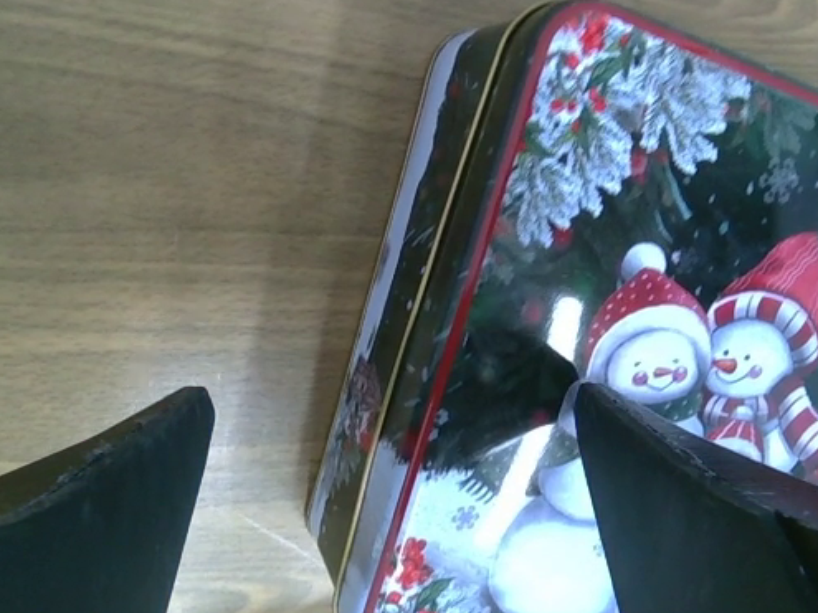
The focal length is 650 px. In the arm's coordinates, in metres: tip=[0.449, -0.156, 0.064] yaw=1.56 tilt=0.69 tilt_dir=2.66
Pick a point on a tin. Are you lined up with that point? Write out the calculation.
Tin: at (633, 212)
Where the gripper would land if lowered straight down: (391, 402)
Error right in the image ≈ 0.051 m
Error up in the image ≈ 0.044 m
Image right, in the arm's axes = (cos(yaw), sin(yaw)) = (cos(1.56), sin(1.56)) = (0.011, 1.000)
Image up, in the arm's axes = (-sin(yaw), cos(yaw)) = (-1.000, 0.011)
Move = error right × image right + error up × image up = 0.051 × (0.011, 1.000) + 0.044 × (-1.000, 0.011) = (-0.043, 0.051) m
Goal = tip + move = (0.449, -0.156) + (-0.043, 0.051) = (0.406, -0.105) m
Length of the move = √((-0.043)² + 0.051²) = 0.067 m
Lined up (within 0.02 m)? 0.067 ≥ 0.02, so no
